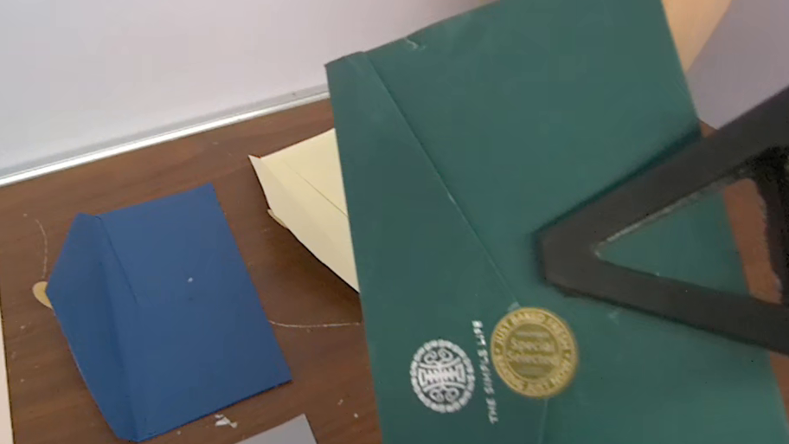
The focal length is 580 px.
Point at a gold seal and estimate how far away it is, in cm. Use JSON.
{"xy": [531, 344], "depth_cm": 16.9}
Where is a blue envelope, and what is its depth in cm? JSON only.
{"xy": [150, 294], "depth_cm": 46.9}
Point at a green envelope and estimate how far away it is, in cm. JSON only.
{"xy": [514, 106], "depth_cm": 18.3}
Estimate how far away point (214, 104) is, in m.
0.64
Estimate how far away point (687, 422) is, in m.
0.15
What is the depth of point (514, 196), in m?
0.18
